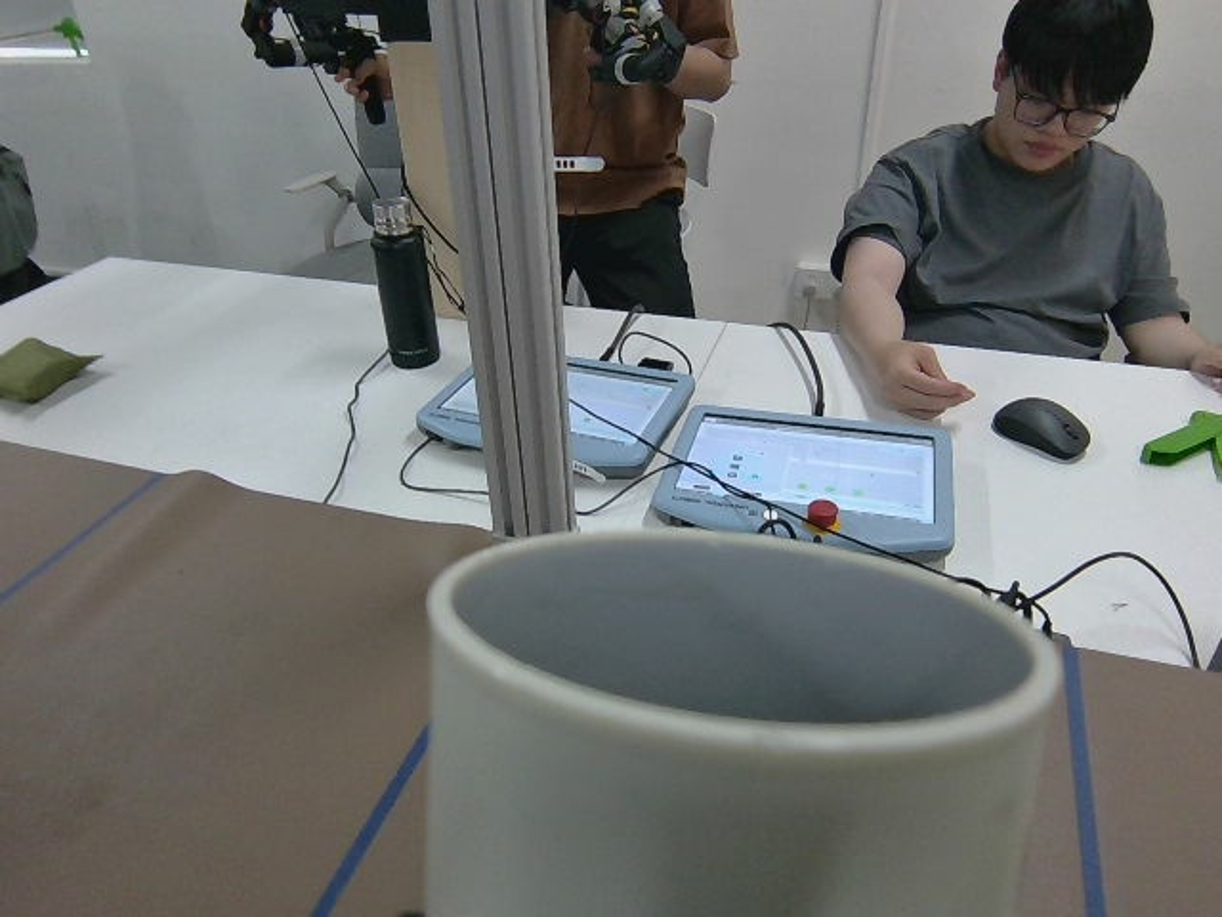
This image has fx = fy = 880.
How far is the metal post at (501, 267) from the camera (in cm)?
59.6
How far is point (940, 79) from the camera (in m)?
2.177
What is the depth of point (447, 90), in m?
0.527
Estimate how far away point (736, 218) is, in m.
2.497
